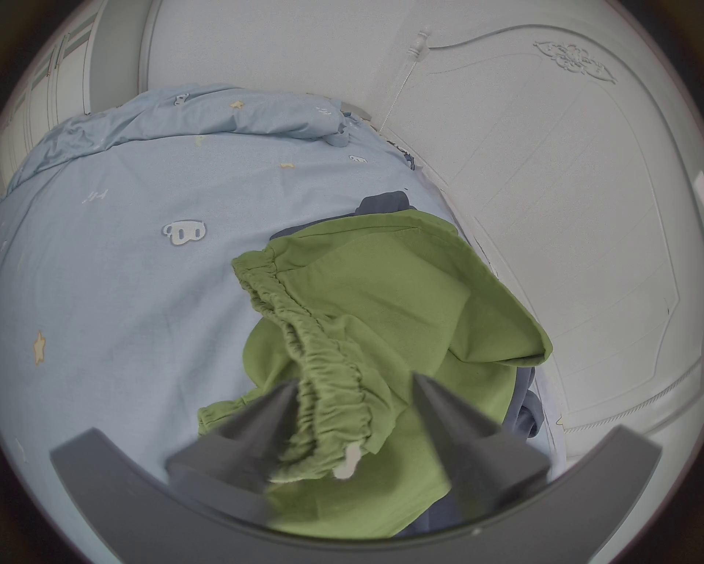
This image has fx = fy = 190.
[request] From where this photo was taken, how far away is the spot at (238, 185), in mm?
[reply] 235
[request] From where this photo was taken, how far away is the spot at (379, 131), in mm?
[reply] 765
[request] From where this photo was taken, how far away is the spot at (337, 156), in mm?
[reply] 401
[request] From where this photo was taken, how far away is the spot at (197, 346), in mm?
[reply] 125
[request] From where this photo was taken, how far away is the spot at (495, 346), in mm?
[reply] 168
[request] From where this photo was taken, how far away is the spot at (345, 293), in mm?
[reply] 157
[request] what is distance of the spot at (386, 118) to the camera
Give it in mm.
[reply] 711
